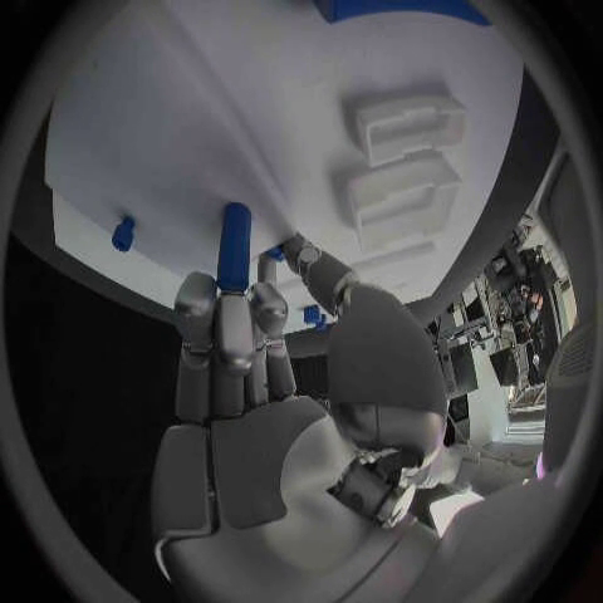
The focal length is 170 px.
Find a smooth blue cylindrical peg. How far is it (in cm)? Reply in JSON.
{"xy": [235, 246], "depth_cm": 7.8}
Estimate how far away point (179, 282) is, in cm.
16.3
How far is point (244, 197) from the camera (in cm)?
8.6
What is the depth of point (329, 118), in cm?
6.3
